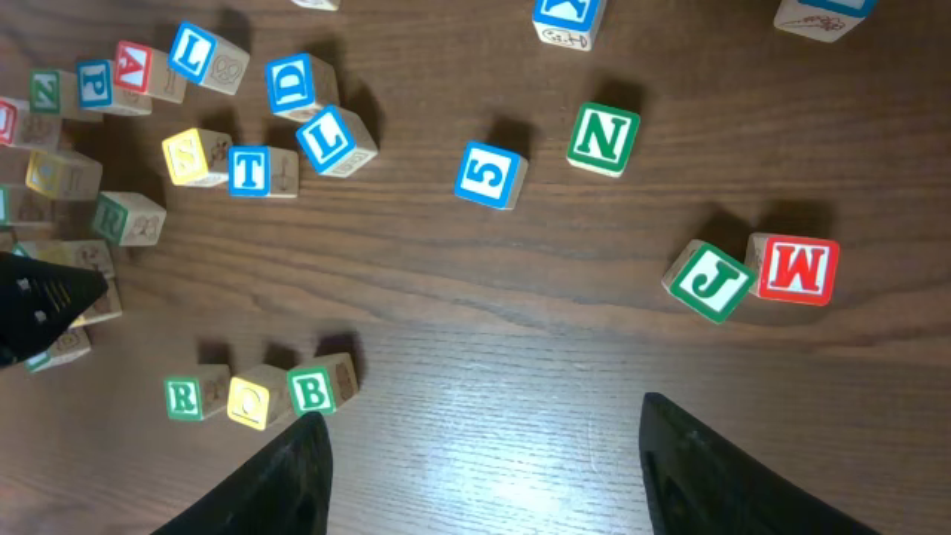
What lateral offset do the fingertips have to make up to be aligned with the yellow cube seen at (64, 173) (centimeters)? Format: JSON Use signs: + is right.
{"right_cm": -29.5}
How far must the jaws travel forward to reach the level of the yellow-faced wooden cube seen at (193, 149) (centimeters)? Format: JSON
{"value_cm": 23.6}
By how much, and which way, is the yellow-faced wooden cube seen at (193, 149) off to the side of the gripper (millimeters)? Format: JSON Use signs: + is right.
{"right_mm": -179}
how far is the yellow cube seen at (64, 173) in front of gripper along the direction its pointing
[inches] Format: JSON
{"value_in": 10.5}
